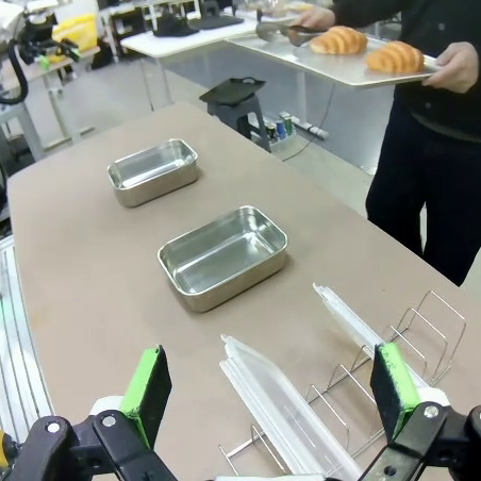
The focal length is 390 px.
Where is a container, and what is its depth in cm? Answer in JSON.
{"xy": [226, 256], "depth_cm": 64.5}
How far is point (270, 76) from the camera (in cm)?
351.4
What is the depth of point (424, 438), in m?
0.08
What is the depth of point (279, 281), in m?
0.59
